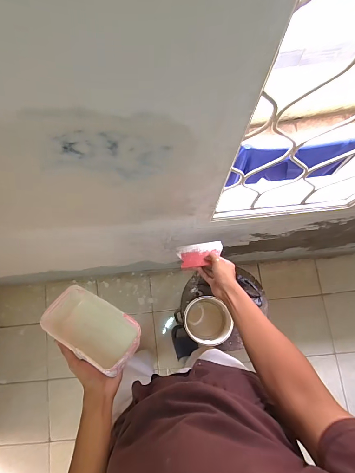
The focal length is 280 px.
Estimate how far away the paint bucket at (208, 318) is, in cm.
98.2
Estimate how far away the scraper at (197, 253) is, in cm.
75.5
